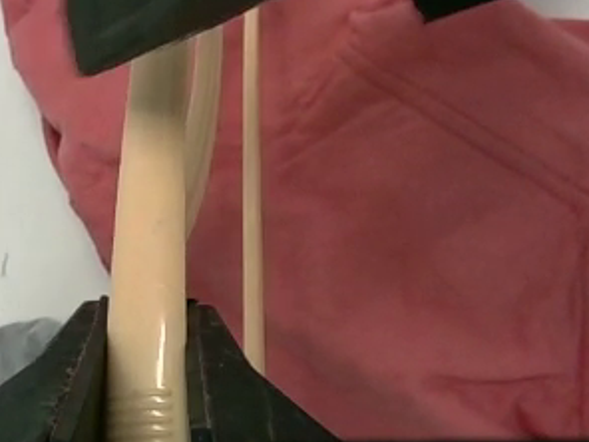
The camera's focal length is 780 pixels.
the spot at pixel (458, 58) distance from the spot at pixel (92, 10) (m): 0.222
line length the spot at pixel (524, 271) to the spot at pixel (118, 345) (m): 0.204
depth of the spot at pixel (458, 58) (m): 0.311
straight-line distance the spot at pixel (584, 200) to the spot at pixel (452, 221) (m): 0.045
